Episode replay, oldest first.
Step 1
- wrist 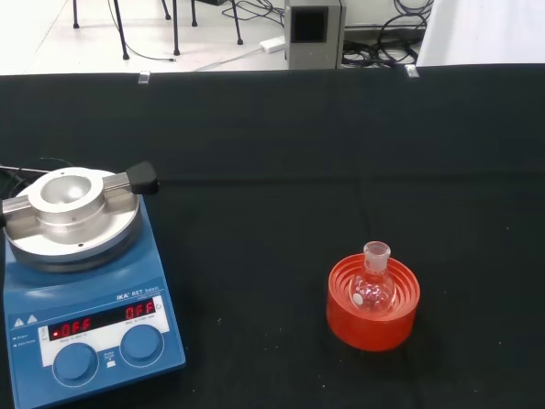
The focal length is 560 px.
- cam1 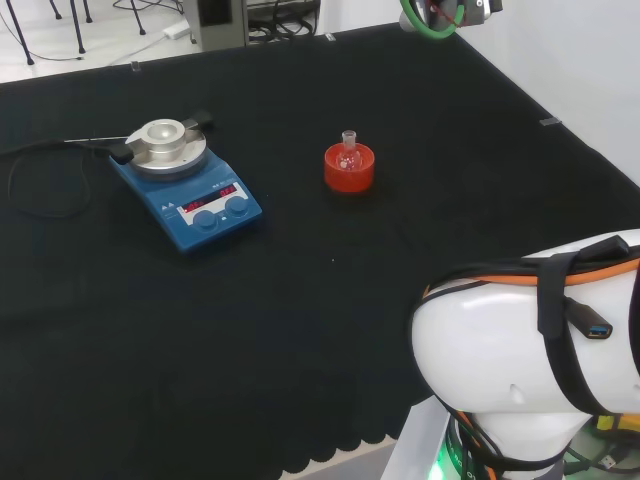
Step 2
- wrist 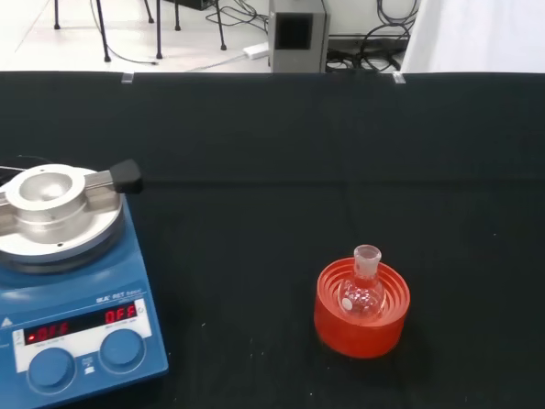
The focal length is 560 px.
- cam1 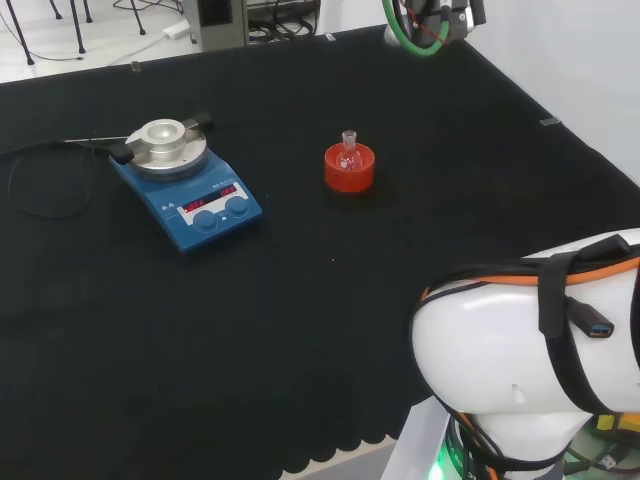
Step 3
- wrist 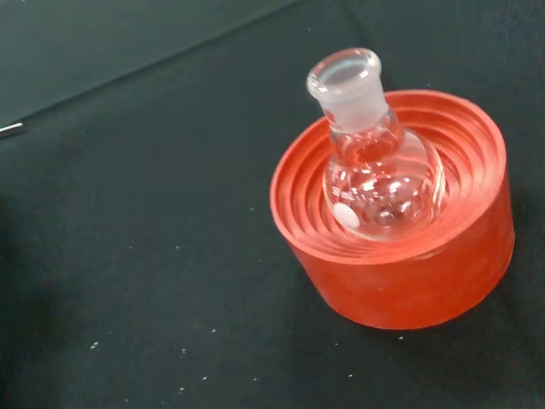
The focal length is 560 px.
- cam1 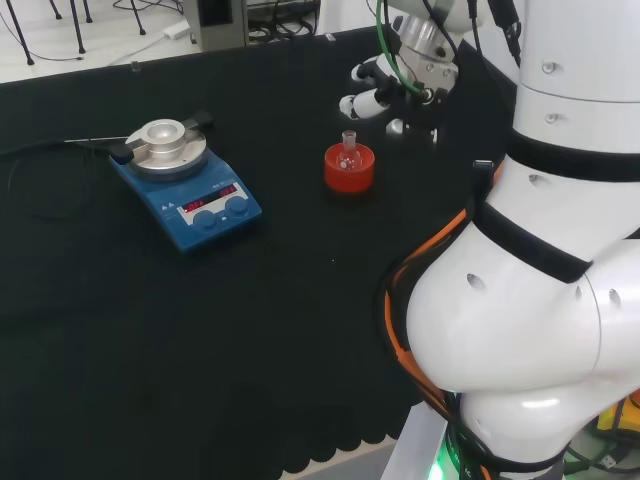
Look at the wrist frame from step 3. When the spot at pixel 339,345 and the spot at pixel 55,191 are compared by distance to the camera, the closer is the spot at pixel 339,345.
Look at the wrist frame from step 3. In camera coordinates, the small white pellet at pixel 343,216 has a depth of 22.7 centimetres.
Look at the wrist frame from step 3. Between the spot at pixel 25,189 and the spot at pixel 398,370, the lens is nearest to the spot at pixel 398,370.
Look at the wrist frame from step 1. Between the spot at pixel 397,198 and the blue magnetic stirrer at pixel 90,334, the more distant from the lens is the spot at pixel 397,198.
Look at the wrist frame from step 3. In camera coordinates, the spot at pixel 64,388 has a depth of 28.0 centimetres.
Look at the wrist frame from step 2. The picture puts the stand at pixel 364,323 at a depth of 55.0 centimetres.
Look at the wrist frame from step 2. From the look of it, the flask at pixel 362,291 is 57.0 centimetres from the camera.
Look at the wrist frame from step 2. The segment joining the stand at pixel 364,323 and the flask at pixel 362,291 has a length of 3.5 centimetres.
